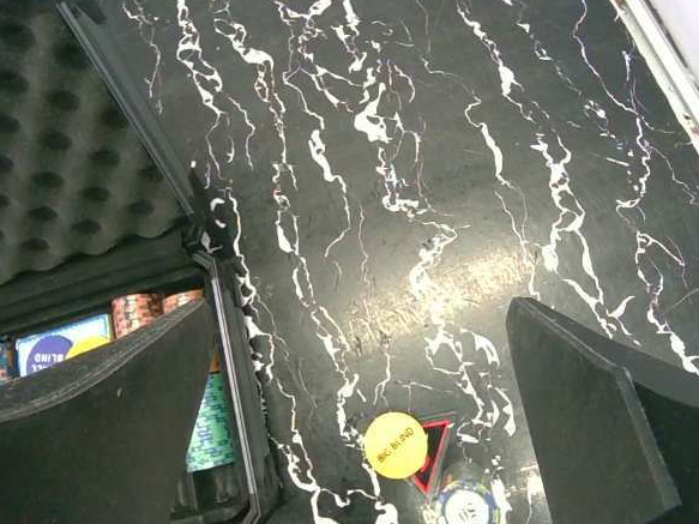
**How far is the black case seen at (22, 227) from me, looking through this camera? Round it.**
0.42 m.

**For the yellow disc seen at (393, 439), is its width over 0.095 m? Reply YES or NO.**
NO.

